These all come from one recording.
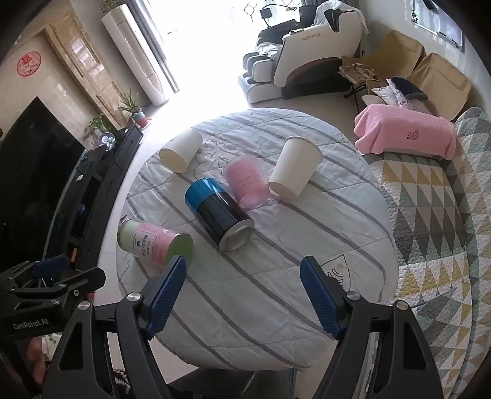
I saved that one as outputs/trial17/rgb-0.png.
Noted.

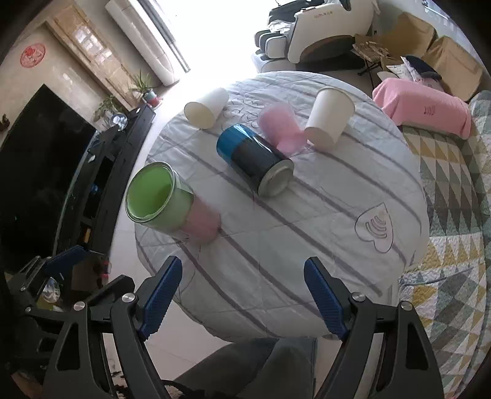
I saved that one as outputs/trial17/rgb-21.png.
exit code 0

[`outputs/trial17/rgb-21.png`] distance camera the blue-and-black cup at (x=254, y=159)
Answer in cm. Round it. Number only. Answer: 23
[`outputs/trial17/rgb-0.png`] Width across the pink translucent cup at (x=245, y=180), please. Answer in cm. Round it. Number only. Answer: 6
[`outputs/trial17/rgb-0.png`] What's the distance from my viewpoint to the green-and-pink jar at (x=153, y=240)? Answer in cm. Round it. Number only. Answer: 26
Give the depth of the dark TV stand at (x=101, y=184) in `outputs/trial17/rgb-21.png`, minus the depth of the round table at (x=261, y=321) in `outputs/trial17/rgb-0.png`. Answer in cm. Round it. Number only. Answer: 105
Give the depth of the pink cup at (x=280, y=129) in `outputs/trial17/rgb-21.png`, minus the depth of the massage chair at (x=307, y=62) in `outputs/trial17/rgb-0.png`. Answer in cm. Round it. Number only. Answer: -91
